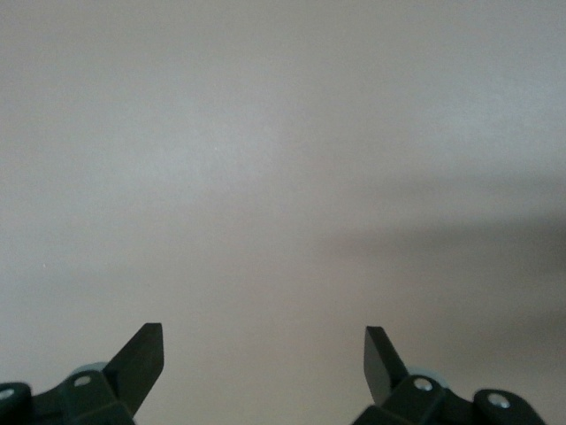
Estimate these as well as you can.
<question>Any idea how far the surface at (286, 16) is from the surface at (393, 335)?</question>
<answer>548 mm.</answer>
<question>the surface at (128, 250) further than 1000 mm from cam</question>
<answer>No.</answer>
<question>For this image, determine the depth of the surface at (393, 335).</question>
<answer>585 mm.</answer>
<question>For this image, determine the depth of the surface at (433, 368).</question>
<answer>588 mm.</answer>
